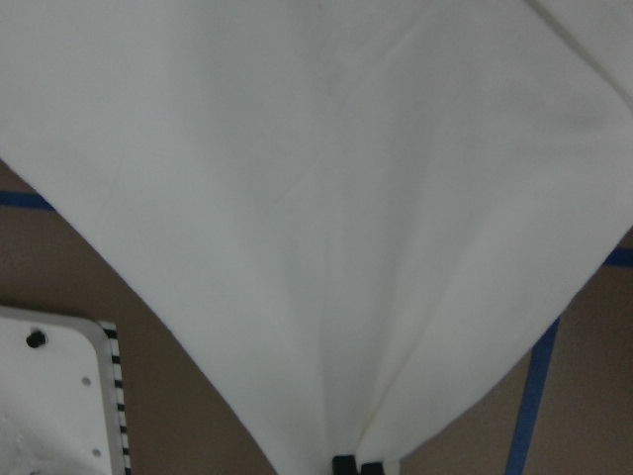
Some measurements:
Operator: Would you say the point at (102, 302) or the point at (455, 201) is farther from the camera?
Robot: The point at (102, 302).
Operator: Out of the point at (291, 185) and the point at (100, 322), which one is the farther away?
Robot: The point at (100, 322).
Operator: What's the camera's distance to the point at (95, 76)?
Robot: 239 mm.
